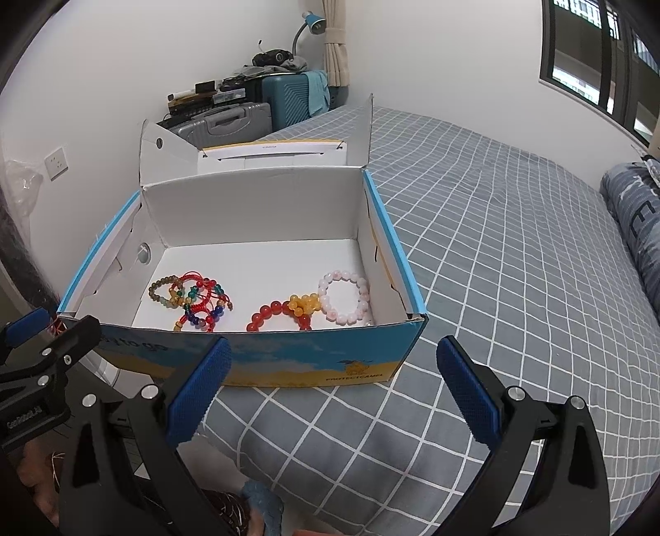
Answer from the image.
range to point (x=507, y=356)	244mm
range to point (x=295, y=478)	162mm
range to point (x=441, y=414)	204mm
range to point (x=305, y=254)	361mm
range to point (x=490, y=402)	62mm
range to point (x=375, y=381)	229mm
